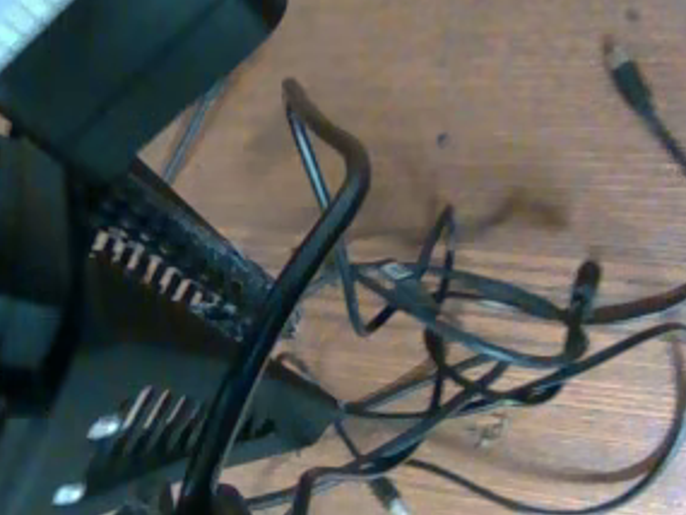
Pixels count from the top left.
Looking at this photo, would you say the point at 135,393 is nearer to the camera than the point at 374,70? Reply YES or NO.
YES
Is the point at 501,314 nearer the camera than the point at 15,176 is? Reply YES or NO.
NO
Can you tell how far the point at 330,51 is from the camera, in inches? A rough figure will do. Reply in plain English.
The picture puts the point at 330,51 at a depth of 13 inches.
How much further from the lens than the point at 63,388 is the point at 463,366, in inches? A rough figure will do. Reply in plain English.
Compared with the point at 63,388, the point at 463,366 is farther from the lens by 9 inches.
Not the pixel distance, the real one: how far is the point at 501,314 from the point at 135,393, in inches? A rough figure will do. Reply in plain English.
Measured point to point, the point at 501,314 and the point at 135,393 are 9 inches apart.
For the log: distance between the point at 330,51 and the point at 463,366, in inches? A rough figure will do. Reply in plain English.
Going straight from the point at 330,51 to the point at 463,366 covers 6 inches.
how far between the point at 63,388 and the point at 374,70
Measure in inches. A rough figure will do. Reply in plain English.
Taking depth into account, the point at 63,388 and the point at 374,70 are 10 inches apart.
